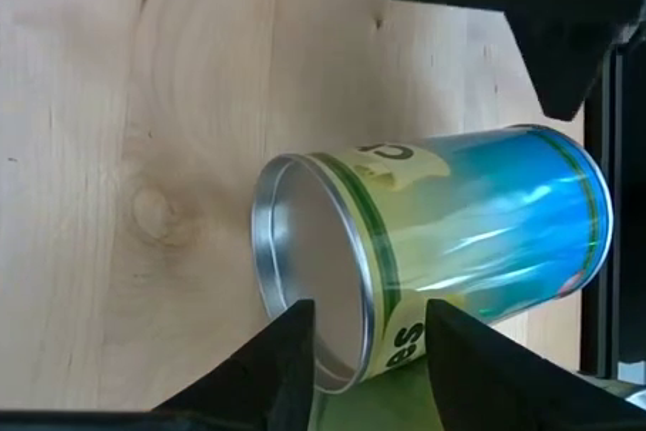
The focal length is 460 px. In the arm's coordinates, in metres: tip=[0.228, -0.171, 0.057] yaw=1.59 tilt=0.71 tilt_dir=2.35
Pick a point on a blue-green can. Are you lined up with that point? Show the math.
Blue-green can: at (436, 253)
Spot straight below the gripper: (368, 317)
Offset right in the image ≈ 0.016 m
Offset up in the image ≈ 0.016 m
Image right, in the arm's axes = (cos(yaw), sin(yaw)) = (cos(1.59), sin(1.59)) = (-0.019, 1.000)
Image up, in the arm's axes = (-sin(yaw), cos(yaw)) = (-1.000, -0.019)
Move = offset right * image right + offset up * image up = 0.016 * (-0.019, 1.000) + 0.016 * (-1.000, -0.019) = (-0.016, 0.016) m
Target = tip + move = (0.228, -0.171) + (-0.016, 0.016) = (0.212, -0.155) m
Distance to move = sqrt((-0.016)^2 + 0.016^2) = 0.023 m
Lined up (within 0.02 m)? 0.023 >= 0.02, so no
